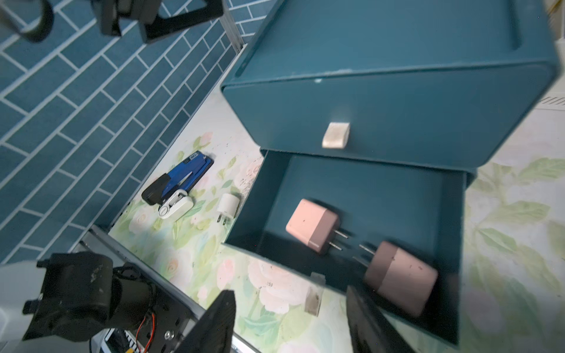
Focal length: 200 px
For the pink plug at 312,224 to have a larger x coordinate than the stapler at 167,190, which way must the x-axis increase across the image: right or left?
right
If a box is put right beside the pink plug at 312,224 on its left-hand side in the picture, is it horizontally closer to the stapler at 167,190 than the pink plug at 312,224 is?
yes
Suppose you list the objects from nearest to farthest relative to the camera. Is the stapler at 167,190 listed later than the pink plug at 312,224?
yes
